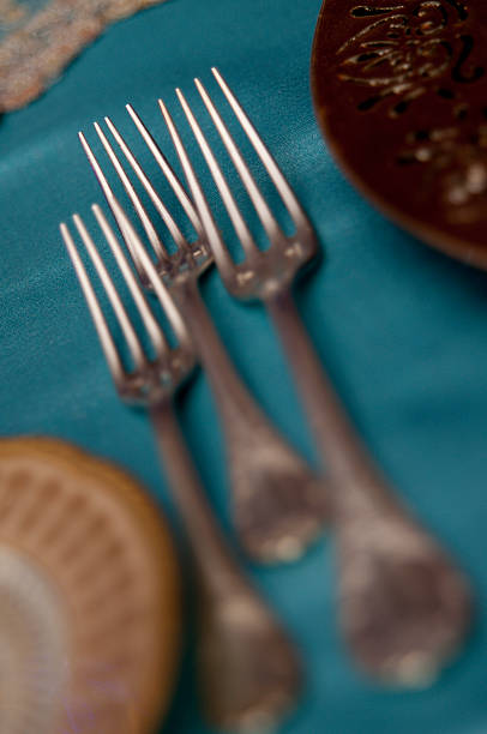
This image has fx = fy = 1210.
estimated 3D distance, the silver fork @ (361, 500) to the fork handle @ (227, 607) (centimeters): 5
